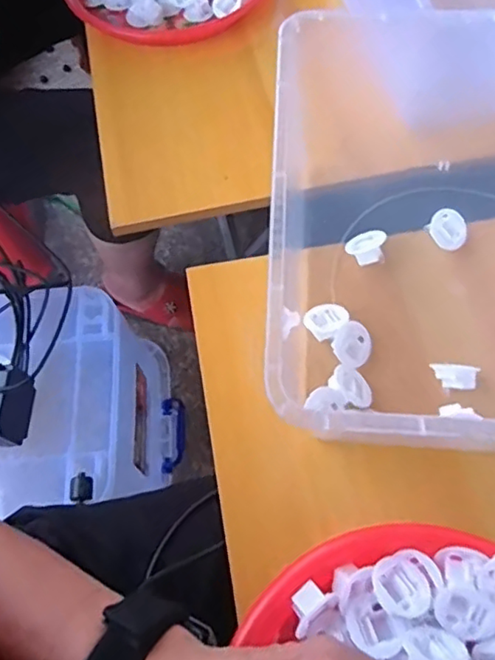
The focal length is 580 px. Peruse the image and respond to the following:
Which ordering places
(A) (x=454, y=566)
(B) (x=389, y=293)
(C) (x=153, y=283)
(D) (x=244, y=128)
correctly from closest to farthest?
(A) (x=454, y=566) < (B) (x=389, y=293) < (D) (x=244, y=128) < (C) (x=153, y=283)

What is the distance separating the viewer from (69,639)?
26.9 cm

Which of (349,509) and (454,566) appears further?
(349,509)

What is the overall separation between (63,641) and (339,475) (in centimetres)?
22.2

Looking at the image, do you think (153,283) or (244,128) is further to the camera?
(153,283)

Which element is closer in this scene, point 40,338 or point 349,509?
point 349,509

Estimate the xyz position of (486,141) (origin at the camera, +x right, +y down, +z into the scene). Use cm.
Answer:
(21.2, -17.0, 51.0)

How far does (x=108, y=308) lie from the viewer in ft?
2.412

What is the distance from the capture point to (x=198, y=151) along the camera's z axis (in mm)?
534

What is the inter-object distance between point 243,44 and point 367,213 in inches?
9.33

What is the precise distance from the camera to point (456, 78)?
51.5 centimetres

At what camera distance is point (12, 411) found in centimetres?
67.7

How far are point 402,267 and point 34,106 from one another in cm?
40.4

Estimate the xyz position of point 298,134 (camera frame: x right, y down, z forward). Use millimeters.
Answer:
(46, -177, 505)

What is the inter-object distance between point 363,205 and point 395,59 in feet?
0.457

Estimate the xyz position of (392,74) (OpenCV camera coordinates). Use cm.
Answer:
(13.4, -23.8, 51.6)

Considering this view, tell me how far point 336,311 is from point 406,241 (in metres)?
0.094

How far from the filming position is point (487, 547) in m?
0.364

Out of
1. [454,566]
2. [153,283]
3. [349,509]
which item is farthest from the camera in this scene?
[153,283]

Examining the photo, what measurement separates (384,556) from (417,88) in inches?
15.71

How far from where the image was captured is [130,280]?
91.4 cm

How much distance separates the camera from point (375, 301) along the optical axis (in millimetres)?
471

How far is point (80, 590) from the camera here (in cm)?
28.5
